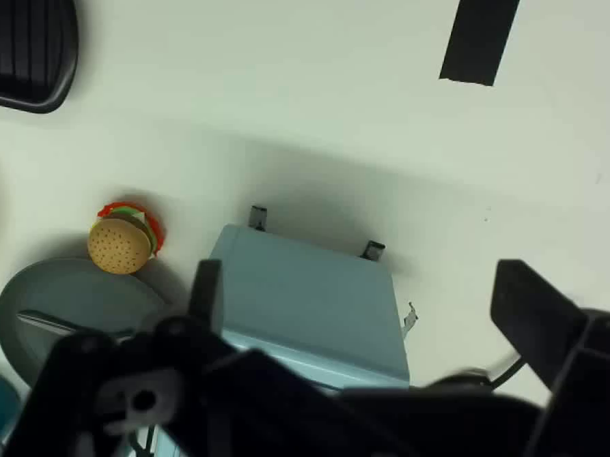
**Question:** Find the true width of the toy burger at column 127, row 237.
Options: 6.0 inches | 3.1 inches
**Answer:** 3.1 inches

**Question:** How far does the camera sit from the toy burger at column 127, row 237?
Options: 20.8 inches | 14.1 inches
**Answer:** 20.8 inches

